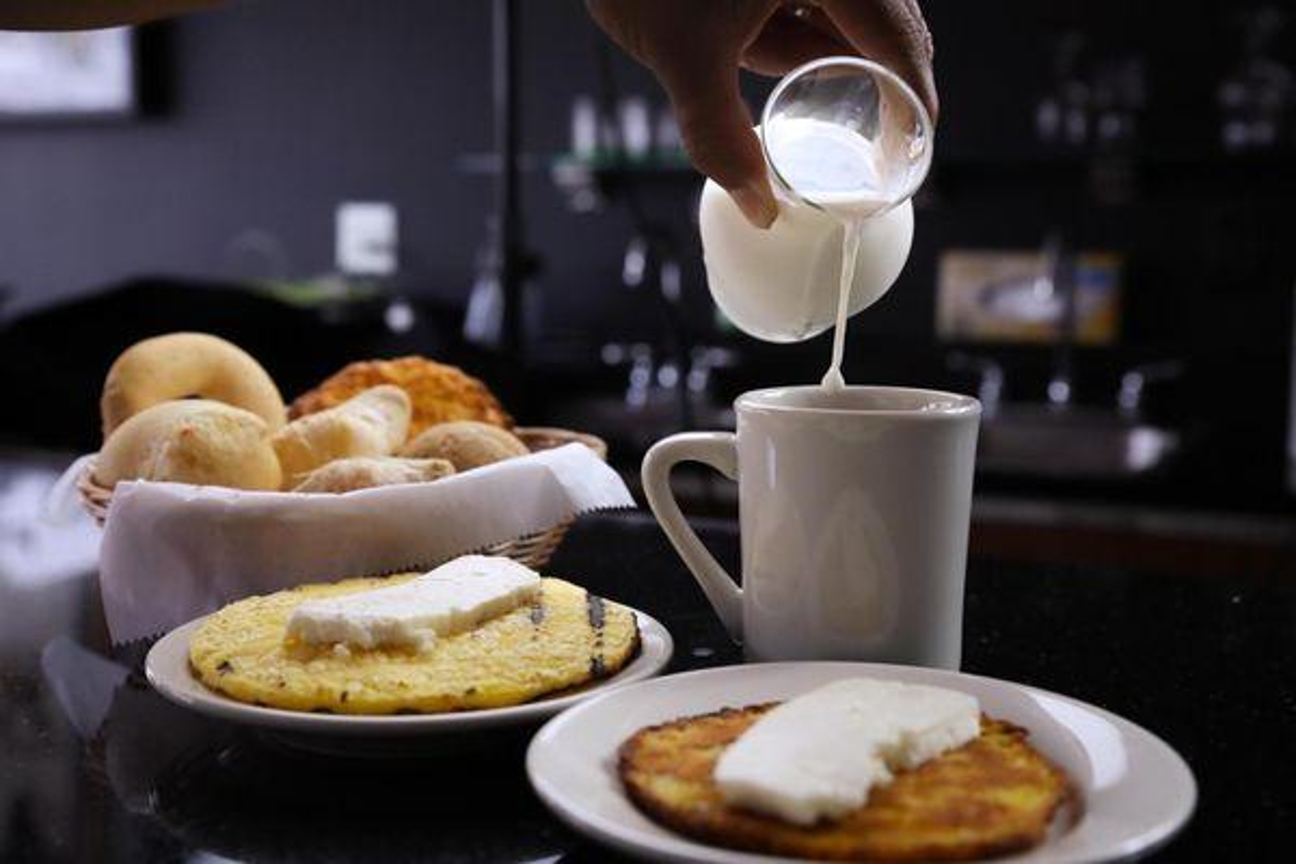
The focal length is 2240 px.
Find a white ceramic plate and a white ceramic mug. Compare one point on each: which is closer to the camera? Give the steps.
White ceramic plate: pixel (322, 724), depth ≈ 68.2 cm
White ceramic mug: pixel (834, 521), depth ≈ 77.6 cm
Depths: 68.2 < 77.6
Answer: white ceramic plate
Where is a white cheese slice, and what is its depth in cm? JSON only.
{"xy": [841, 746], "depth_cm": 63.3}
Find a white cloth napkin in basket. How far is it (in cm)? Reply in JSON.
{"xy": [325, 534], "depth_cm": 86.7}
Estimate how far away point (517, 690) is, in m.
0.70
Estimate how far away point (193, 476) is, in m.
0.91
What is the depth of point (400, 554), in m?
0.88
